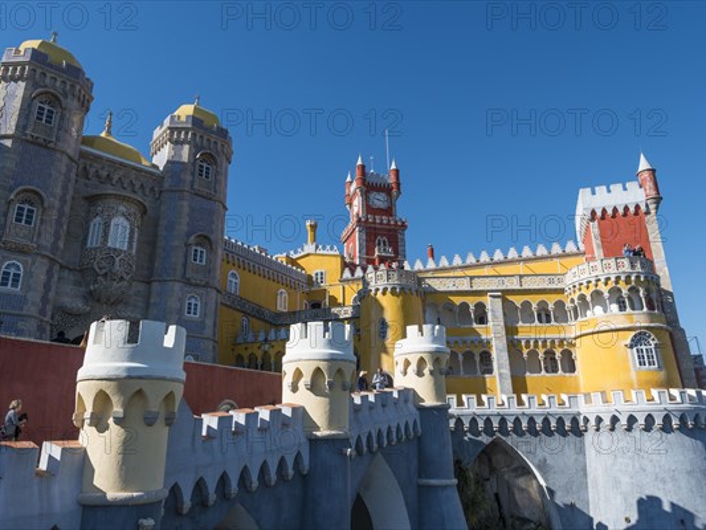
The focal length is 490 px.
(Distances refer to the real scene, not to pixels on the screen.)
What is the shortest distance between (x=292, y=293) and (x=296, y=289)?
762 millimetres

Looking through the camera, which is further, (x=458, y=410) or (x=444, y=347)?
(x=458, y=410)

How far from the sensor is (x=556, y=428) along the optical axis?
27499mm

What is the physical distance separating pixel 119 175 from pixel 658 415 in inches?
1232

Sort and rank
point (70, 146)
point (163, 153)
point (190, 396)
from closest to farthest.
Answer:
point (190, 396) → point (70, 146) → point (163, 153)

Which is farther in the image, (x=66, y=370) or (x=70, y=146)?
(x=70, y=146)

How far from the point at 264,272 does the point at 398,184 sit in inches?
920

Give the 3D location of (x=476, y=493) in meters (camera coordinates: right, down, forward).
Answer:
(6.57, 12.20, 26.42)

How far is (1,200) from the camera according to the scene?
21.7 m

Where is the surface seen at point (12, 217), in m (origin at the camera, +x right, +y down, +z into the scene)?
(-15.01, -2.07, 21.74)

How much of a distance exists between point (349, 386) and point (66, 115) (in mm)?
21012

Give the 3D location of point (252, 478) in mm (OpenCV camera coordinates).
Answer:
(-1958, 4159, 9601)

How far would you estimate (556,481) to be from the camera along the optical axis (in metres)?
26.8

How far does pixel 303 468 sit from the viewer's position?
11.3m

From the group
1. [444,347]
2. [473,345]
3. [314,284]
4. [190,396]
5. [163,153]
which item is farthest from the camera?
[314,284]

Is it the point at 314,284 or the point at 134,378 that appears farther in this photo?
the point at 314,284

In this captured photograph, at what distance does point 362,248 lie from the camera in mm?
52849

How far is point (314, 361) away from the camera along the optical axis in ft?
38.5

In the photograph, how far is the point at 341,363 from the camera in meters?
11.9

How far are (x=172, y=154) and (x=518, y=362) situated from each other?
26.5 metres

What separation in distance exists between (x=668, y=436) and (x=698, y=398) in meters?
2.85

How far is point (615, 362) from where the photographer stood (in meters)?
31.4

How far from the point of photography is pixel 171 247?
2732 centimetres
